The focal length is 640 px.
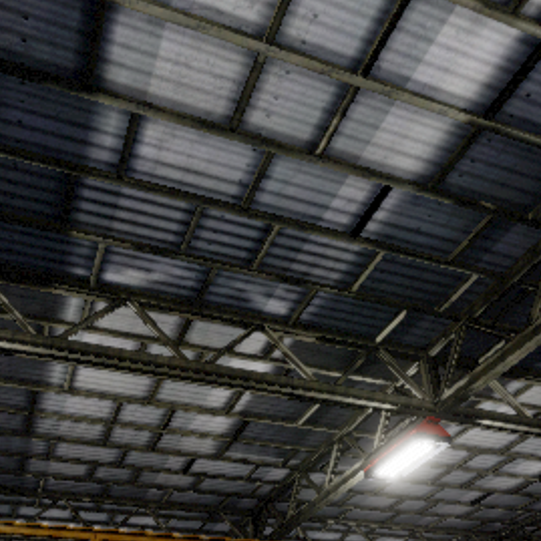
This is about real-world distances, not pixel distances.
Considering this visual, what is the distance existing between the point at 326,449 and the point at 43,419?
216 inches

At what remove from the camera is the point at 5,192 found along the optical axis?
7.35 metres

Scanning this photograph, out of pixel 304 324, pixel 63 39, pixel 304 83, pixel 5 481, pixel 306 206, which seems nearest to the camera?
pixel 63 39

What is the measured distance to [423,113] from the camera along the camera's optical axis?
696cm

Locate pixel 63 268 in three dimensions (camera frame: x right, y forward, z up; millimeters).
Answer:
(-2658, 8323, -35)

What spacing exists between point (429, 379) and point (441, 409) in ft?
1.99

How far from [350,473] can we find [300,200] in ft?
19.3

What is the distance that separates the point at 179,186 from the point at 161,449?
22.5 ft

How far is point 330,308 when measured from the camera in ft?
30.5

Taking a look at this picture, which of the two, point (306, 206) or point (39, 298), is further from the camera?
point (39, 298)

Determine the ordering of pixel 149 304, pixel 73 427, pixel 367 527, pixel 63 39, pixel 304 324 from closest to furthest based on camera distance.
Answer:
pixel 63 39 < pixel 149 304 < pixel 304 324 < pixel 73 427 < pixel 367 527

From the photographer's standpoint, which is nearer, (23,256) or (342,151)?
(342,151)

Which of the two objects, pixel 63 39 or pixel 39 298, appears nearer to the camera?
pixel 63 39

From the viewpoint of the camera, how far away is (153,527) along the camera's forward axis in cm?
1599

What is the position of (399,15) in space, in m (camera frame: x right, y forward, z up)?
(1.08, 6.12, 2.08)

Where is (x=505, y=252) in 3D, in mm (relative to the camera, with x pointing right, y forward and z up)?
(3011, 8605, 147)

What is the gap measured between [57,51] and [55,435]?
7833 millimetres

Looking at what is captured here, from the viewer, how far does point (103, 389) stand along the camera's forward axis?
10.6 m

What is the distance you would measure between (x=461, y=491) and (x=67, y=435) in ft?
31.1

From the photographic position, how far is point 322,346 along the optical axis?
10010 millimetres

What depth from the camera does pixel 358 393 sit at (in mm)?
9114

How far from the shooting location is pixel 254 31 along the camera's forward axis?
20.4 feet

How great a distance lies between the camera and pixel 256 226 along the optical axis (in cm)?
798
